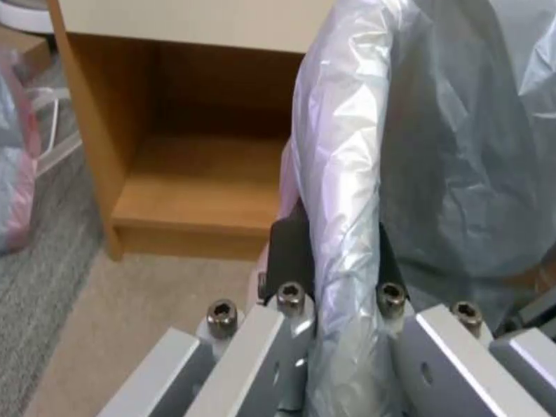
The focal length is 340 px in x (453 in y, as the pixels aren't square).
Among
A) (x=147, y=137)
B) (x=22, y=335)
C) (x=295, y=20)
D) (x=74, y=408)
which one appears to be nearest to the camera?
(x=295, y=20)

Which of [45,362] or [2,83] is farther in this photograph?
[2,83]

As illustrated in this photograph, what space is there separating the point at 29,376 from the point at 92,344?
0.073 meters

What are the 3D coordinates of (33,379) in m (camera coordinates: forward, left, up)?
(0.442, 0.310, -0.163)

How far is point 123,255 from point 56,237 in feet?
0.400

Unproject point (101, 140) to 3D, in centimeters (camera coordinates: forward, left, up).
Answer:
(48.2, 24.6, 7.1)

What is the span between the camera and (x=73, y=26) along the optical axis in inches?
15.13

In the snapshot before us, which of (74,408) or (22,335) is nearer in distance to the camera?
(74,408)

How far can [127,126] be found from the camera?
565 millimetres

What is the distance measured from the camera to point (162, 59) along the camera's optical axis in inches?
27.83

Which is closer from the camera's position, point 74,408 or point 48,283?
point 74,408

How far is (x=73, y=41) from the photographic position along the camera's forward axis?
404 mm

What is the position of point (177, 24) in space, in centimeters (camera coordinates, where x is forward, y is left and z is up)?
(38.1, 11.1, 15.3)

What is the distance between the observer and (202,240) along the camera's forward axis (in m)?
0.554

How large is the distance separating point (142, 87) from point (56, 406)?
15.70 inches

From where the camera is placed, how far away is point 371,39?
0.355 ft

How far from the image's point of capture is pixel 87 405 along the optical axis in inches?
16.75

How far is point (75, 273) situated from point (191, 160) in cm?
22.8

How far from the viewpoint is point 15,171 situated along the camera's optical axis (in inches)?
21.16

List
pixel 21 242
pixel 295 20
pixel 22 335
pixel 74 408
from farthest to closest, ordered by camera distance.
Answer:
pixel 21 242, pixel 22 335, pixel 74 408, pixel 295 20

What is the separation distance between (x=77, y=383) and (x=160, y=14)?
0.355 metres

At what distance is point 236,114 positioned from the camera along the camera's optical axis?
72.3 cm

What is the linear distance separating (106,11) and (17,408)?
0.367 meters
